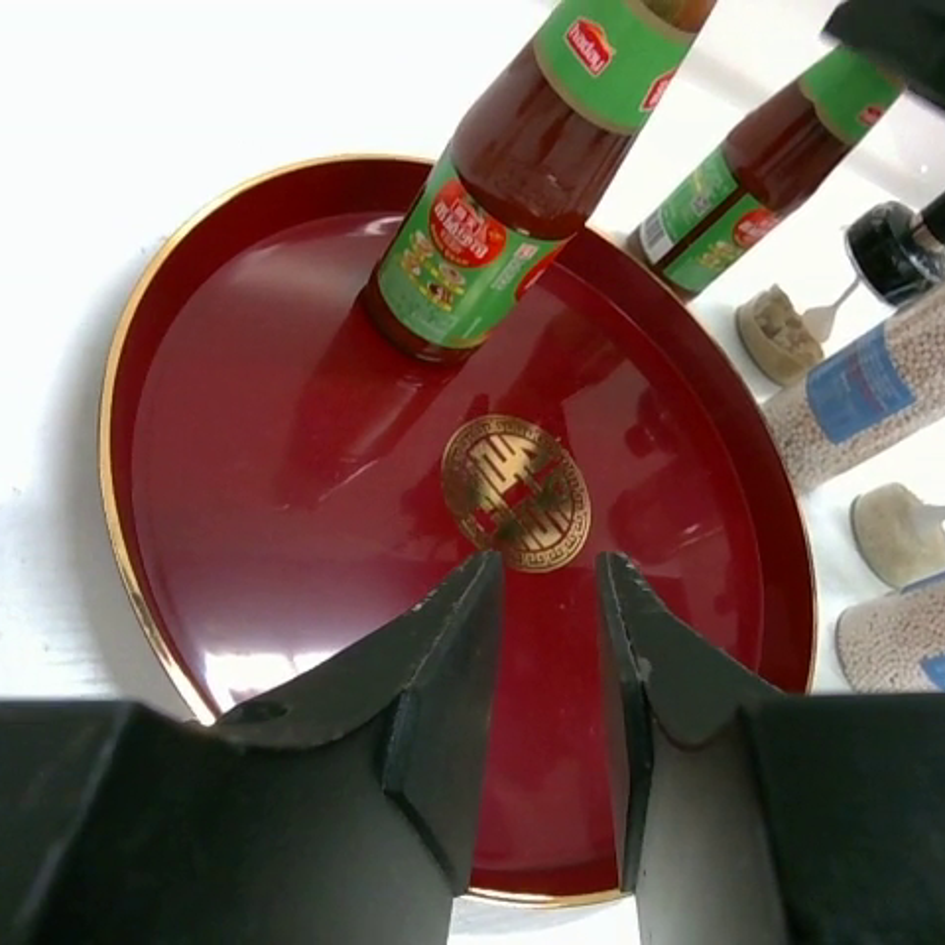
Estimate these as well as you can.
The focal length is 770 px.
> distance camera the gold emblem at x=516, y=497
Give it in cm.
31.5 cm
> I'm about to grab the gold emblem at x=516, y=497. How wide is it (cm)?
7.0 cm
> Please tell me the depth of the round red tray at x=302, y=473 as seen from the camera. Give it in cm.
26.6 cm
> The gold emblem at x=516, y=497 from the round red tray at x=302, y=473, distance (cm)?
8.7 cm
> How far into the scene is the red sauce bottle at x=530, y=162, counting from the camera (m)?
0.237 m
